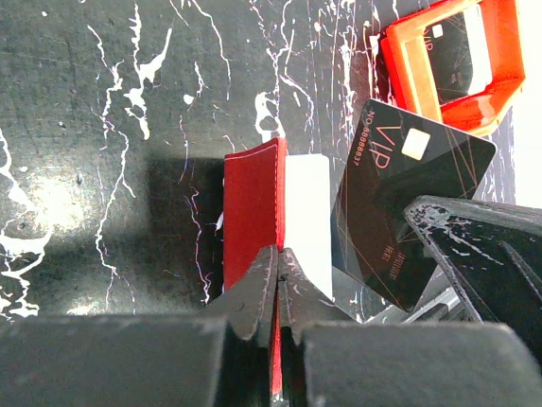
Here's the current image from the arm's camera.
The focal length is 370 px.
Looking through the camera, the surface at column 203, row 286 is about 0.224 m away.
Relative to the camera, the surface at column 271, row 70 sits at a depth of 0.258 m.
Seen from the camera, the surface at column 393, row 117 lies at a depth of 0.146 m.
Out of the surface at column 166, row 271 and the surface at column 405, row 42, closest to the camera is the surface at column 166, row 271.
